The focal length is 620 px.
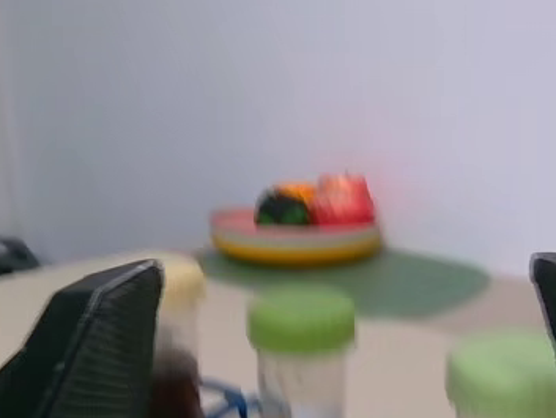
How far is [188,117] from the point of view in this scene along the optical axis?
942mm

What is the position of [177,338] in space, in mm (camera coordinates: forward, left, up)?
(224, 37, -47)

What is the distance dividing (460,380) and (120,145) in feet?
3.285

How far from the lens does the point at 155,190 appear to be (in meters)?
1.033

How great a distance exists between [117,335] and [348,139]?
2.253 ft

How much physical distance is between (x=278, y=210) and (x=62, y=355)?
62.4 centimetres

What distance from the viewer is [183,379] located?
0.752ft

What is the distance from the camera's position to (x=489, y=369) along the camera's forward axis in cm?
14.0

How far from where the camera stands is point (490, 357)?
0.146 meters

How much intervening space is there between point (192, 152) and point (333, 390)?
0.793m

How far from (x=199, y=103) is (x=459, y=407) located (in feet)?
2.684

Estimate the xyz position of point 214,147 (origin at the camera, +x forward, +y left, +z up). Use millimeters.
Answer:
(915, 90, 87)

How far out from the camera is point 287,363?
176 mm

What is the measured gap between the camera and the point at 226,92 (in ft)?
2.893

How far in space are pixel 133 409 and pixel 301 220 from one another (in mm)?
621

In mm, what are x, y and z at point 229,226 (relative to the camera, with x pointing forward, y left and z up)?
(682, 52, -20)

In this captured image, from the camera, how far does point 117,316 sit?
84 millimetres

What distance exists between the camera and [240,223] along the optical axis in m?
0.766
